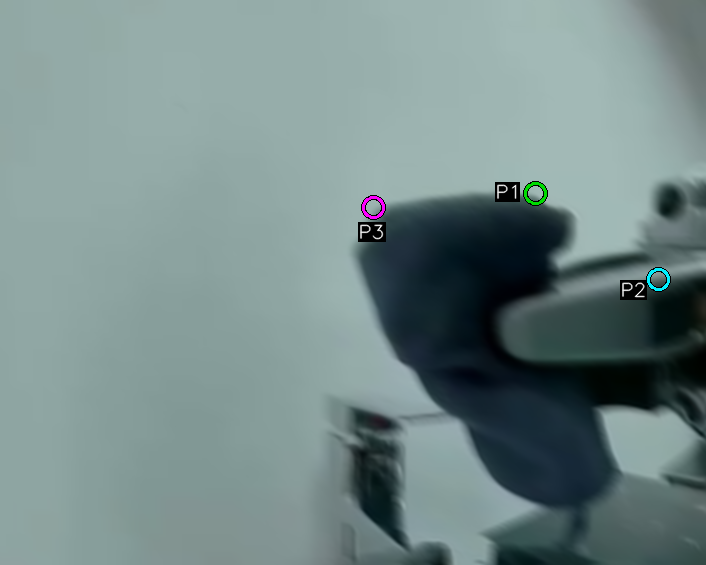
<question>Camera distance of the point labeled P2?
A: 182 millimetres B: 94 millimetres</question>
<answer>B</answer>
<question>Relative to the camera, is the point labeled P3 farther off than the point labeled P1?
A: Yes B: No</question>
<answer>B</answer>
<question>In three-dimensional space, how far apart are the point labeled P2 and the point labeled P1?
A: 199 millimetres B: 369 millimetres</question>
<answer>B</answer>
